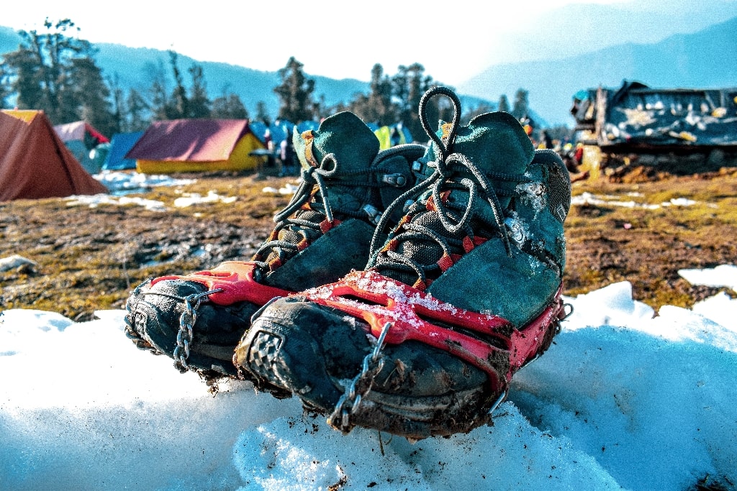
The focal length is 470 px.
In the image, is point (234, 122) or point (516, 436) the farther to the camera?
point (234, 122)

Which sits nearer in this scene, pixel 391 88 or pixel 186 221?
pixel 186 221

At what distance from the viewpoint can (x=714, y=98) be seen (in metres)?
7.50

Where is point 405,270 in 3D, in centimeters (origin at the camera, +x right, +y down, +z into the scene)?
(9, 6, 113)

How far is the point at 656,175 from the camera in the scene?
7.26 meters

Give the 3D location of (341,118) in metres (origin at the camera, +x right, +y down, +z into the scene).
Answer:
(-0.09, -0.41, 1.51)

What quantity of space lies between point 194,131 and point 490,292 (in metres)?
17.3

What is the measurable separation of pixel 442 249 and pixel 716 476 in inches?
31.5

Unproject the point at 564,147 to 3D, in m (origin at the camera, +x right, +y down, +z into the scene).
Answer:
(5.60, -2.80, 13.30)

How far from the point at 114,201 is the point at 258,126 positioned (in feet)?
37.4

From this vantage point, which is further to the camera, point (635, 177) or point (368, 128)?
point (635, 177)

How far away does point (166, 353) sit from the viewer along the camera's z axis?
114 cm

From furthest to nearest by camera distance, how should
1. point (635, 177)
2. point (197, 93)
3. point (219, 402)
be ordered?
point (197, 93)
point (635, 177)
point (219, 402)

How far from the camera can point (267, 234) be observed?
162 inches

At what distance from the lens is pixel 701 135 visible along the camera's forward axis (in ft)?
23.7

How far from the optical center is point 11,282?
9.67 ft

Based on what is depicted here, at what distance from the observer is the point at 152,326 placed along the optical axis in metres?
1.14

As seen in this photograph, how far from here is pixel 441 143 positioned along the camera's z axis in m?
1.26

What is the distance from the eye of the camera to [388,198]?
1519 millimetres

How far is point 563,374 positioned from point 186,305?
1074 millimetres

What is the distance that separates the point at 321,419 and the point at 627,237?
10.3 feet

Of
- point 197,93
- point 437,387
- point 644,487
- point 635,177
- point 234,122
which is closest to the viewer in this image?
point 437,387

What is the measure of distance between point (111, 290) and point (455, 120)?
2416 millimetres
